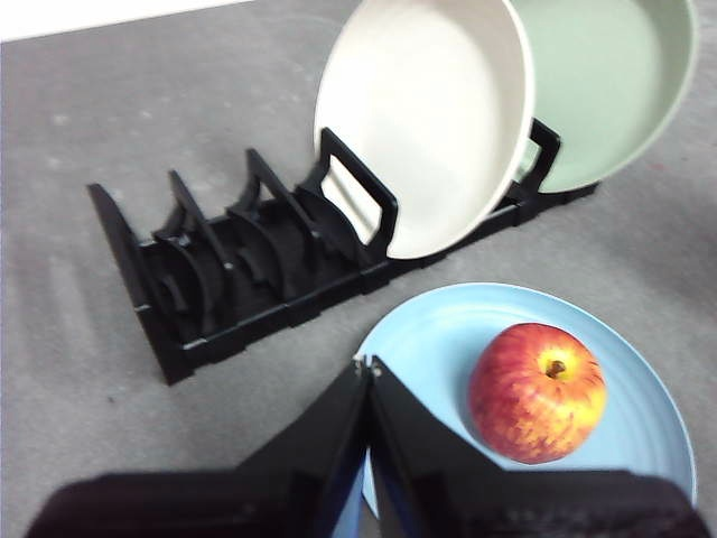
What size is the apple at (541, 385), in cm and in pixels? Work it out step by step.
Real size ~ 7.8 cm
Edges: (493, 449), (577, 340)
Size in the image = sqrt((577 - 493)**2 + (449 - 340)**2) = 138 px
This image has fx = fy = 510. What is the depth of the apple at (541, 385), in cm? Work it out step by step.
Depth = focal length * real size / size in the image = 510 * 7.8 / 138 = 28.8 cm
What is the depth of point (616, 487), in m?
0.06
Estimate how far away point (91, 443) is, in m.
0.30
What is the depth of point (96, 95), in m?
0.54
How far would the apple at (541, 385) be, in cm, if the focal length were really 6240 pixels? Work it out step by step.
Depth = focal length * real size / size in the image = 6240 * 7.8 / 138 = 352.7 cm
